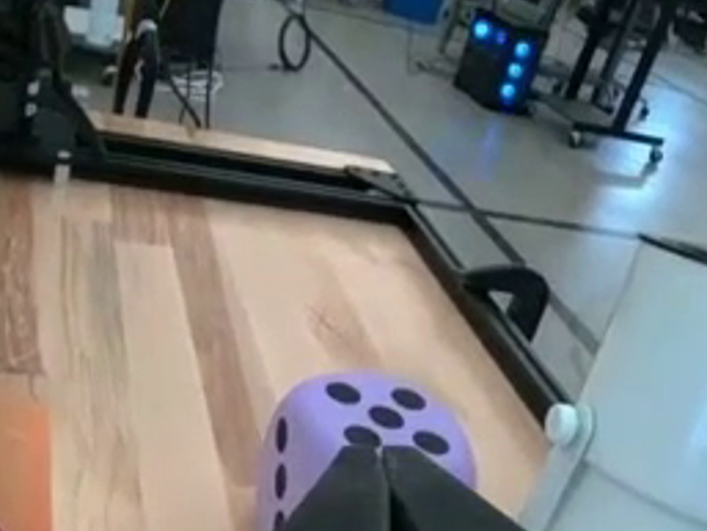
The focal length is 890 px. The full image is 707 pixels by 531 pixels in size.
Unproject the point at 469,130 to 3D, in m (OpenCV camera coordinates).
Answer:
(0.573, -0.672, 4.610)

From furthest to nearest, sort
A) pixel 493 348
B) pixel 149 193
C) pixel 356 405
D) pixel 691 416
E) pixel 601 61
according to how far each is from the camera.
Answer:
pixel 601 61, pixel 149 193, pixel 493 348, pixel 356 405, pixel 691 416

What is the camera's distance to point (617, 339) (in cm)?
37.7

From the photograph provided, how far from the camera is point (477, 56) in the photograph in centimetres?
499.6

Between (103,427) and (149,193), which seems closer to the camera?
(103,427)

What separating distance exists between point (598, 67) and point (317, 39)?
1.622 metres

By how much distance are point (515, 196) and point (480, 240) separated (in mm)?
633

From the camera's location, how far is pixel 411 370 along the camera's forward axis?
24.19 inches

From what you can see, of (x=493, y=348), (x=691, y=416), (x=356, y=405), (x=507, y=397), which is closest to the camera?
(x=691, y=416)

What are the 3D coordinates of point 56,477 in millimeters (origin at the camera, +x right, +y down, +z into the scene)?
(-146, 104, 422)

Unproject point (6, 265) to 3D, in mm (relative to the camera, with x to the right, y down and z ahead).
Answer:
(-232, 0, 584)

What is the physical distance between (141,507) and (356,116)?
387.8 centimetres

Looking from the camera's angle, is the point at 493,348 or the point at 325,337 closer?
the point at 325,337

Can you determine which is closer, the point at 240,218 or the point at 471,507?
the point at 471,507

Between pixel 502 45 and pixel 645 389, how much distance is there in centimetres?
474.0

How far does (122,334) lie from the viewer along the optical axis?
0.553 metres

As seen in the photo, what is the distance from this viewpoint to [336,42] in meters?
5.292

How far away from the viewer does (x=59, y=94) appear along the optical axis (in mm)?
739

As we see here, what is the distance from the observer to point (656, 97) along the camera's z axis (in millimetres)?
5772

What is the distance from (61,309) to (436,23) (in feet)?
17.634

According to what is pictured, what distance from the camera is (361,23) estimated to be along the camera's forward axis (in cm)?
583.6

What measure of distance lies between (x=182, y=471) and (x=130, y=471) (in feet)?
0.090

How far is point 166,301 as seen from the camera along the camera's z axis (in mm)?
604
